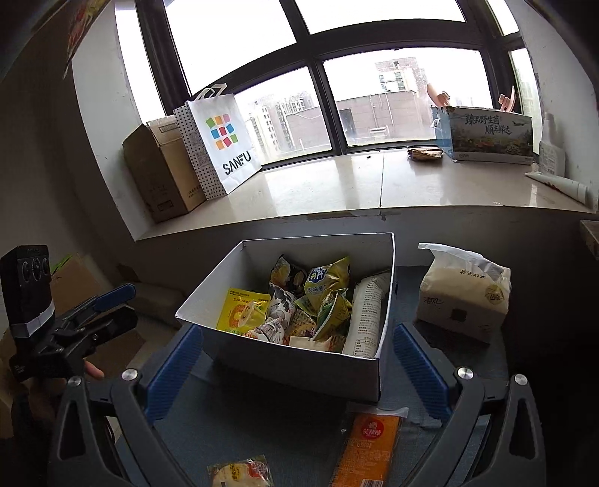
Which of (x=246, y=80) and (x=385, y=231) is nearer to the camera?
(x=385, y=231)

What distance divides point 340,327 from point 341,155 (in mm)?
738

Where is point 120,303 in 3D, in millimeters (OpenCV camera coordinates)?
(-203, 51, 208)

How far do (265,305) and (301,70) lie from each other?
90.1cm

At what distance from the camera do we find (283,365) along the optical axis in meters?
0.241

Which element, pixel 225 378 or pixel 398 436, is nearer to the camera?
pixel 398 436

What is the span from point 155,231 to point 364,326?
808 millimetres

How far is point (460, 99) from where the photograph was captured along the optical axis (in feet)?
1.769

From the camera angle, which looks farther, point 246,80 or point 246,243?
point 246,80

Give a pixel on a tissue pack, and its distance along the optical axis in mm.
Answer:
(464, 296), 233 mm

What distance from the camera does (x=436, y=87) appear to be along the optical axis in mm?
506

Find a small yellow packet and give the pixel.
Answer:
[239, 474]

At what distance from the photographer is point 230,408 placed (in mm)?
281

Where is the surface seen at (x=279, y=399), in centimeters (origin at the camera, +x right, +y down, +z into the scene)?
(-2.2, 19.6, 28.0)

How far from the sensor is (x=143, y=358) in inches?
28.97

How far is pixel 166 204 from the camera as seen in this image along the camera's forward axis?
785 millimetres

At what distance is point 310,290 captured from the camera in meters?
0.354

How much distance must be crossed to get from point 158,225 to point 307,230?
69.9 centimetres

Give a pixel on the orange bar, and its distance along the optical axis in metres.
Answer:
[368,449], 0.179 metres

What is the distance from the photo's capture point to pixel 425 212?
342 millimetres
